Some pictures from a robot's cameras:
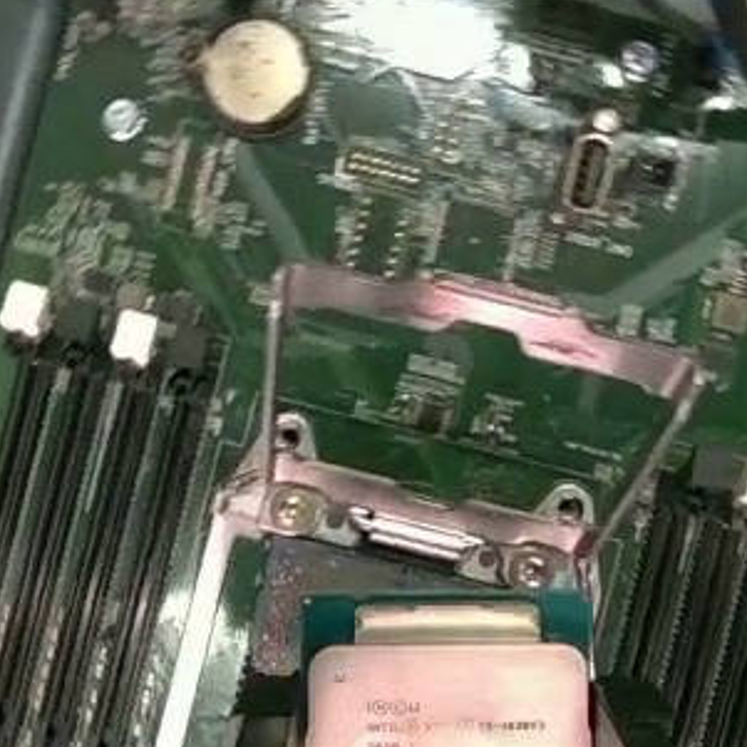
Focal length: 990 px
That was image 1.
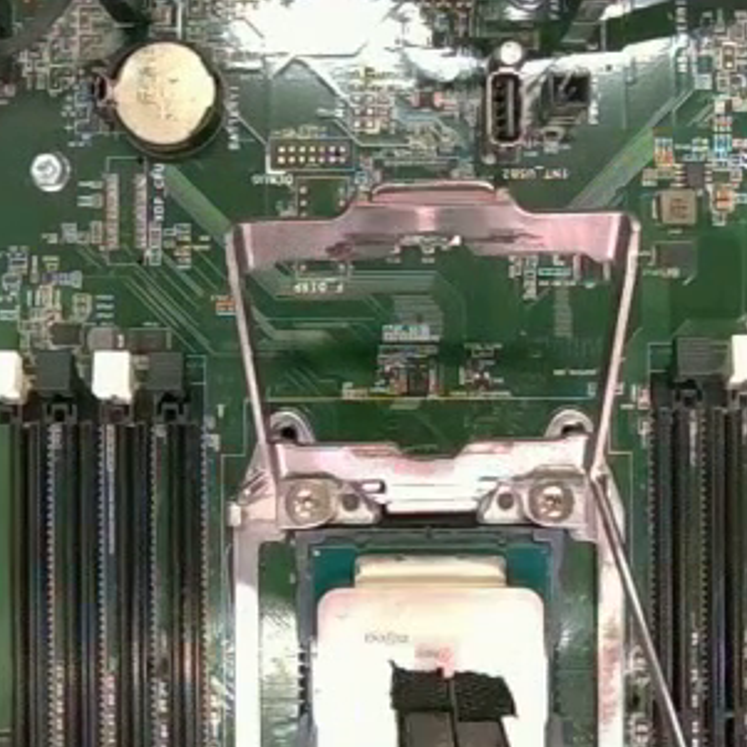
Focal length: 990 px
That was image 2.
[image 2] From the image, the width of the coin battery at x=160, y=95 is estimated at 2.1 centimetres.
